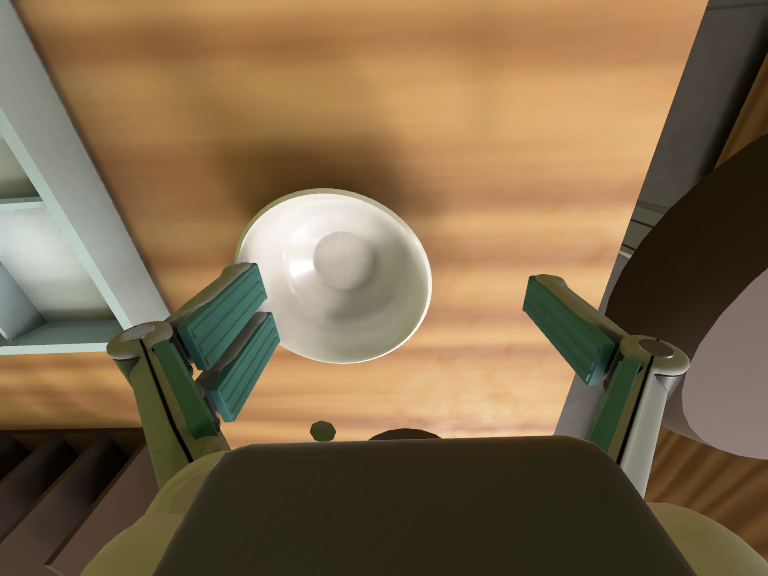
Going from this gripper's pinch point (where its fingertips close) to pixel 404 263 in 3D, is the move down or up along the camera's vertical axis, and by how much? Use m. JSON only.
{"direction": "up", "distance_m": 0.019}

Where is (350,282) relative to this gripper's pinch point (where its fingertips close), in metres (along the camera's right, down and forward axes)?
(-0.027, -0.009, 0.051)

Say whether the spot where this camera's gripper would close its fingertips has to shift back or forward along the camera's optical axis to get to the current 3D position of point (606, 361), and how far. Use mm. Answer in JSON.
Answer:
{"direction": "back", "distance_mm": 45}

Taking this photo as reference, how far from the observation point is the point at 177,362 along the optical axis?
6.9 centimetres

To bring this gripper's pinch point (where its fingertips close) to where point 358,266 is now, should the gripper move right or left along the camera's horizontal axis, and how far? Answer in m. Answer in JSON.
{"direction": "left", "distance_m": 0.022}

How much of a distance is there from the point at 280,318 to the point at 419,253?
91mm

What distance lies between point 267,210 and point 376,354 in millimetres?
95

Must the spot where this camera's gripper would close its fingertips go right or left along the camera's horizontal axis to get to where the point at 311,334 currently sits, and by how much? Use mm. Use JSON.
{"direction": "left", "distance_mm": 50}

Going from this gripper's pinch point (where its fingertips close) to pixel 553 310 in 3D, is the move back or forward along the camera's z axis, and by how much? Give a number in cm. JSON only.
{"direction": "back", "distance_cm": 2.5}

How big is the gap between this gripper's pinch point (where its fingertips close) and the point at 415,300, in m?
0.03

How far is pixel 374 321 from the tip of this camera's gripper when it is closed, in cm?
5.1

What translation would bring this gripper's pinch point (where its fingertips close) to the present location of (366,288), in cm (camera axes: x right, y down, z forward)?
(-1.7, -0.5, 5.1)

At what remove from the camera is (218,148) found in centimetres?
15.4

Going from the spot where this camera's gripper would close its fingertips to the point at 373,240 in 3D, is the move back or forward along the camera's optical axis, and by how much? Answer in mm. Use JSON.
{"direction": "forward", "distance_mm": 35}

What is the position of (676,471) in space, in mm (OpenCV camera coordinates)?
(1020, 640, 974)

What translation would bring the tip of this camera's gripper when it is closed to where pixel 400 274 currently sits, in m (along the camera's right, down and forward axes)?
(0.005, -0.013, 0.038)

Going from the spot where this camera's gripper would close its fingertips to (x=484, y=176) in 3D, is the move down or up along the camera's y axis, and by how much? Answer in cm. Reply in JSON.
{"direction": "up", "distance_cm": 6.8}

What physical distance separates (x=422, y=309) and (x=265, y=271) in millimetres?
90

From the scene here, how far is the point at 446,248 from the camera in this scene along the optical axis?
0.585 ft

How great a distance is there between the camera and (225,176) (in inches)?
6.33
